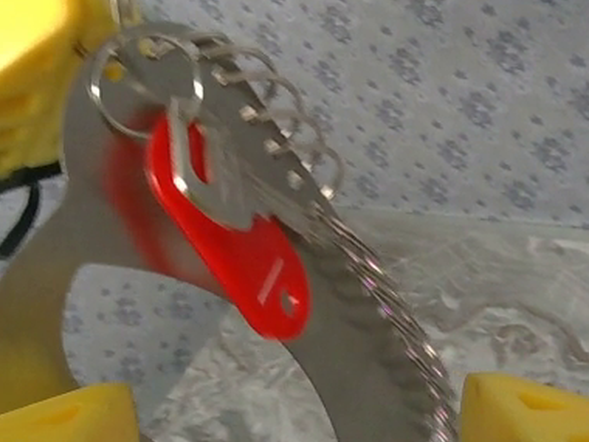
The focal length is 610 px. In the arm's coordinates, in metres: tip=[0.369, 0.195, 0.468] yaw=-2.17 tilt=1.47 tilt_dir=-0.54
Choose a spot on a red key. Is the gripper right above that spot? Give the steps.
Red key: pixel (234, 248)
Going straight down, the gripper lands: below the image
Gap right in the image ≈ 0.001 m
Gap up in the image ≈ 0.018 m
Image right, in the arm's axes = (cos(yaw), sin(yaw)) = (cos(-2.17), sin(-2.17)) = (-0.564, -0.826)
Image up, in the arm's axes = (-sin(yaw), cos(yaw)) = (0.826, -0.564)
Move = gap right * image right + gap up * image up = 0.001 * (-0.564, -0.826) + 0.018 * (0.826, -0.564) = (0.014, -0.011) m
New position = tip + move = (0.369, 0.195) + (0.014, -0.011) = (0.383, 0.184) m
Distance to move = sqrt(0.014^2 + (-0.011)^2) = 0.018 m
Lined up (within 0.02 m)? 0.018 < 0.02, so yes
